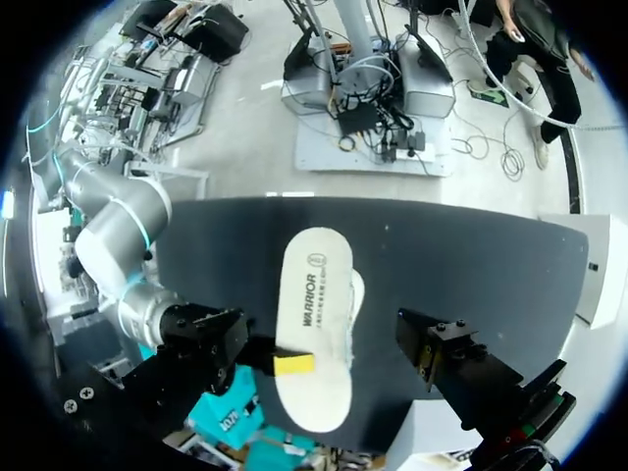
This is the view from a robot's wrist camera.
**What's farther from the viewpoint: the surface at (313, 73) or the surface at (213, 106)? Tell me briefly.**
Probably the surface at (213, 106).

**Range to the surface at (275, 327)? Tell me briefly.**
38.6 cm or so.

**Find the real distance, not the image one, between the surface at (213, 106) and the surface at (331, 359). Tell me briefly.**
That's roughly 187.7 cm.

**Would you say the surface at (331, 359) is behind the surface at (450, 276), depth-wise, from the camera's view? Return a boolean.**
false

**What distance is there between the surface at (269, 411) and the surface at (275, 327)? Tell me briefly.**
Just about 33.5 cm.

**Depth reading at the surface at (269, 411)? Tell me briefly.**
The depth is 44.2 cm.

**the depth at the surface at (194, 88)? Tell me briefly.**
It's about 109.6 cm away.

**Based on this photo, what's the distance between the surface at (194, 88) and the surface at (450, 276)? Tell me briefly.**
Straight line: 195.3 cm.

